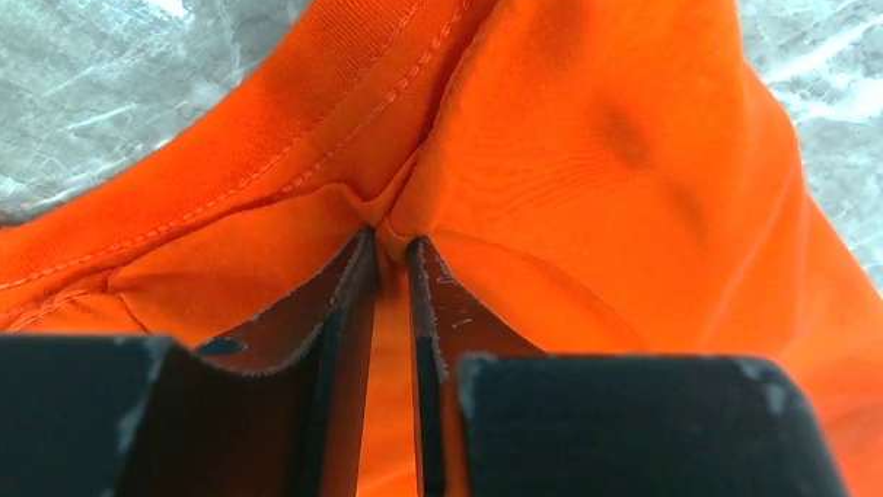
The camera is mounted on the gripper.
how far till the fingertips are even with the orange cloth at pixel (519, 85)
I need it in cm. 2.6
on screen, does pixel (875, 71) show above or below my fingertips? Above.
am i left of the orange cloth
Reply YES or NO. YES.
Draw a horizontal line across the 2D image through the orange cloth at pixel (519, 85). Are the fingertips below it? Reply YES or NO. YES.
